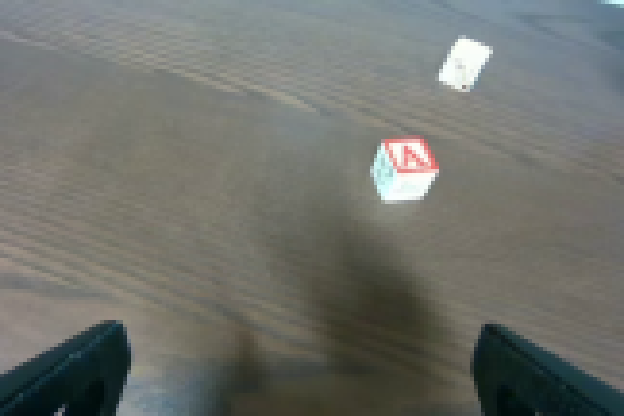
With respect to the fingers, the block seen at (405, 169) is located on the right.
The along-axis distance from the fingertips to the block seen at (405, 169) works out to six inches.
